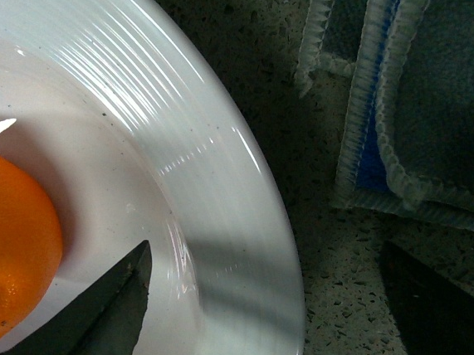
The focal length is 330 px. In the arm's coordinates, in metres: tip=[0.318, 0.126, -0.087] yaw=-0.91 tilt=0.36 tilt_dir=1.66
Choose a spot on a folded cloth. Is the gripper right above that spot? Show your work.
Folded cloth: at (431, 96)
Spot straight below the gripper: (257, 248)
Offset right in the image ≈ 0.039 m
Offset up in the image ≈ 0.048 m
Image right, in the arm's axes = (cos(yaw), sin(yaw)) = (cos(-0.91), sin(-0.91)) = (0.614, -0.790)
Image up, in the arm's axes = (-sin(yaw), cos(yaw)) = (0.790, 0.614)
Move = offset right * image right + offset up * image up = 0.039 * (0.614, -0.790) + 0.048 * (0.790, 0.614) = (0.062, -0.001) m
Goal = tip + move = (0.318, 0.126) + (0.062, -0.001) = (0.380, 0.125) m
Length of the move = sqrt(0.062^2 + (-0.001)^2) = 0.062 m
Lined up (within 0.02 m)? 0.062 >= 0.02, so no
